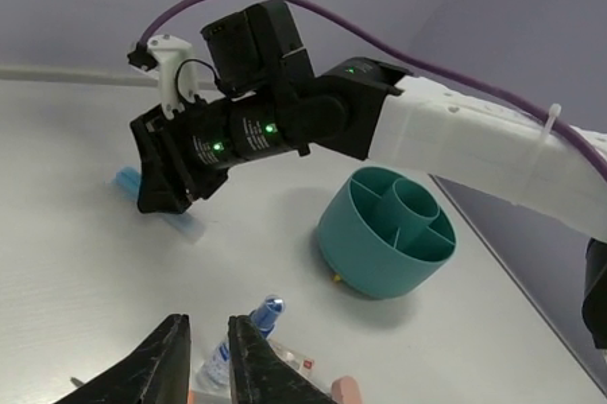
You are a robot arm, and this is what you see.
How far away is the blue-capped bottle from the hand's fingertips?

13.6 inches.

